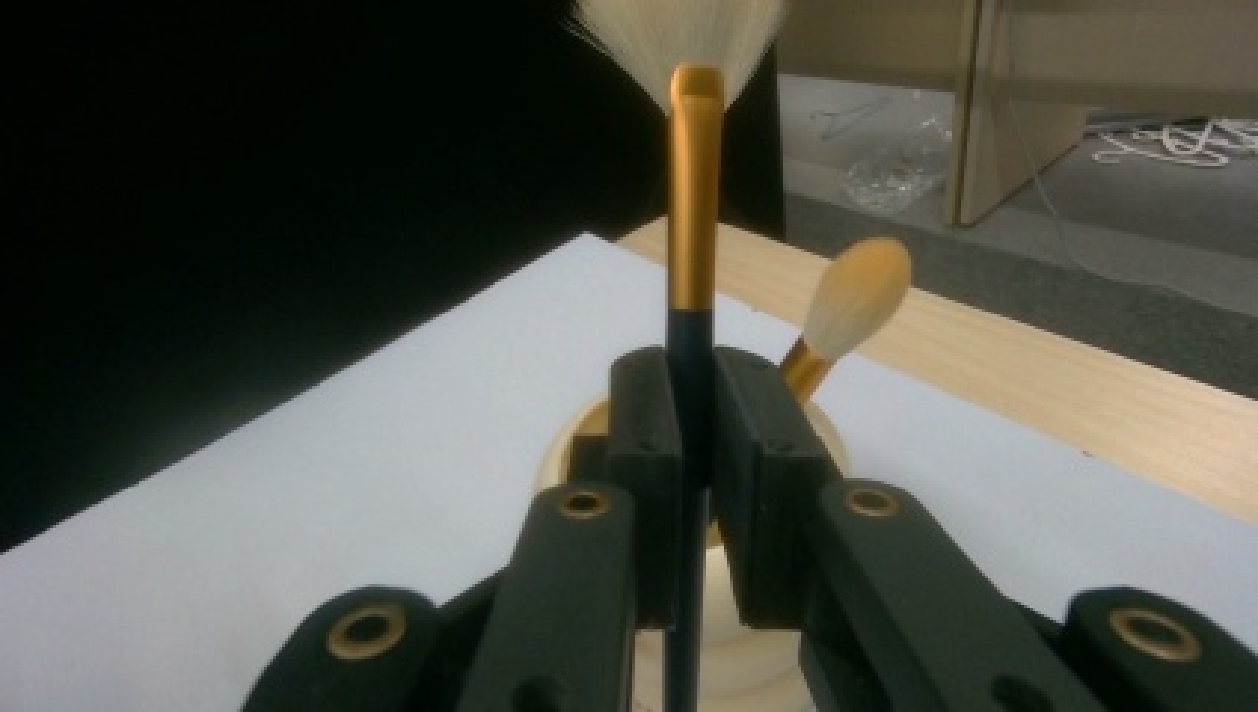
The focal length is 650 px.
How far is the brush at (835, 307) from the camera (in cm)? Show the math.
True size ≈ 1.9 cm
Endpoints: (817, 289), (866, 337)
Size in pixels = √((866 − 817)² + (337 − 289)²) = 69 px
Distance from the camera = focal length × true size / size in pixels = 650 × 1.9 / 69 = 17.9 cm
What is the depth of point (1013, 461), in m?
0.291
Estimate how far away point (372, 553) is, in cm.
32.8
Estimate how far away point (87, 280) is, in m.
0.522
